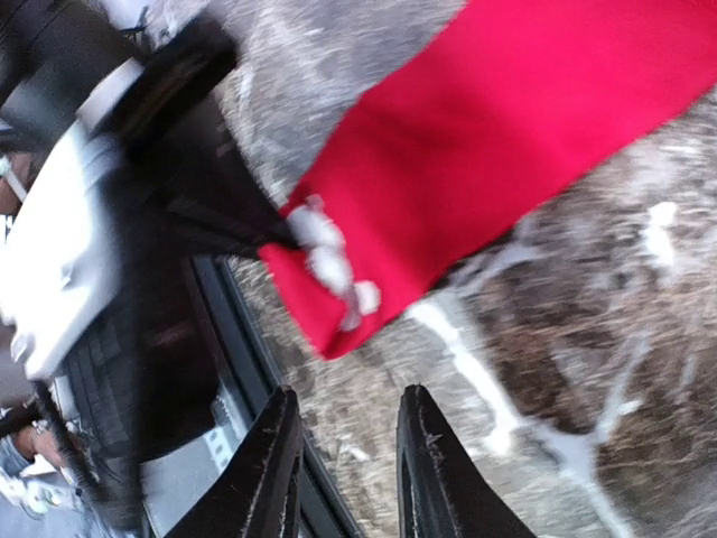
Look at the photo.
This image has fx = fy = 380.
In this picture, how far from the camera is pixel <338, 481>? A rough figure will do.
17 cm
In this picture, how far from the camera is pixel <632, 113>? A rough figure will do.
8 cm
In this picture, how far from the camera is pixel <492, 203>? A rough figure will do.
11 cm
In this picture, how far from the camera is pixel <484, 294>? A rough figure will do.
12 cm
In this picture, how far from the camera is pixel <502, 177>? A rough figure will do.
11 cm
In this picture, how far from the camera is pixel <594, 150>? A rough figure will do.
9 cm
